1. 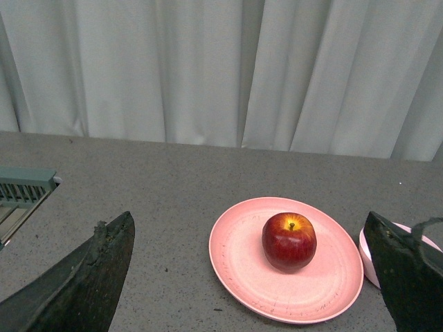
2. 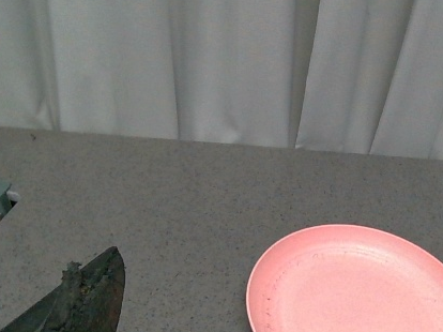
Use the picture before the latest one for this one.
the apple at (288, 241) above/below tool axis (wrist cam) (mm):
201 down
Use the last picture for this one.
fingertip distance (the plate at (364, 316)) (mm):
357
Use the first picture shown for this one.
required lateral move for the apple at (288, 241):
right
